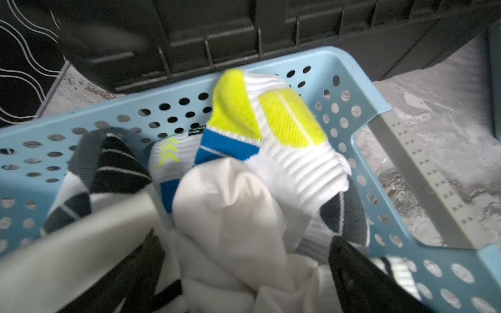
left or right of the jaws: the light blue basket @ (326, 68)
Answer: right
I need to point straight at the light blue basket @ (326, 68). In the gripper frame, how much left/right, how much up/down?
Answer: 0.066 m right, 0.078 m up
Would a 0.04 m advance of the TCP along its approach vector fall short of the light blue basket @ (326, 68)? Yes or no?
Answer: yes
